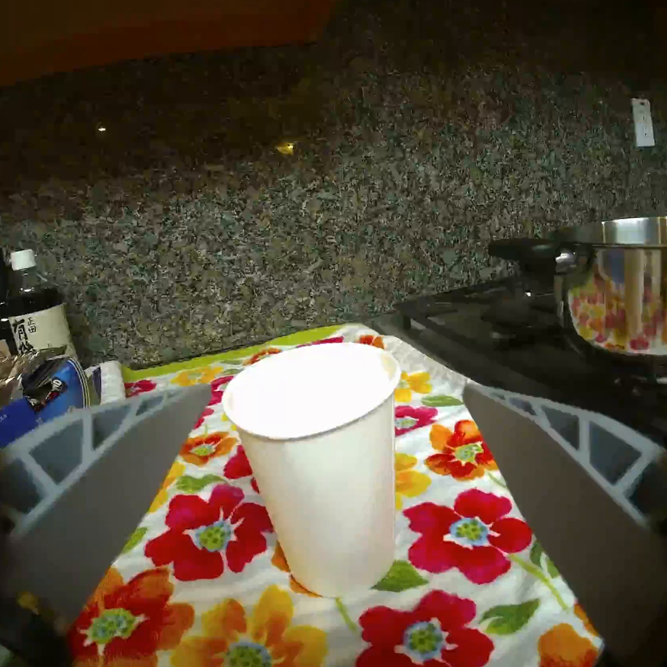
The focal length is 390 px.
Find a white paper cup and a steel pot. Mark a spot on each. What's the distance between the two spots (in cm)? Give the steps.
White paper cup: at (309, 411), depth ≈ 21.1 cm
Steel pot: at (654, 290), depth ≈ 23.4 cm
Offset in the image plane ≈ 23.6 cm
Depth offset = 23.4 - 21.1 = 2.3 cm
Total distance = sqrt(offset in the image plane^2 + depth offset^2) = sqrt(23.6^2 + 2.3^2) = 23.7 cm
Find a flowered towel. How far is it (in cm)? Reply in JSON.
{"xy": [198, 599], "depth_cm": 17.9}
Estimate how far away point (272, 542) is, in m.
0.216
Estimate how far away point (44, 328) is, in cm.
43.7
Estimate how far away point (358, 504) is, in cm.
16.1
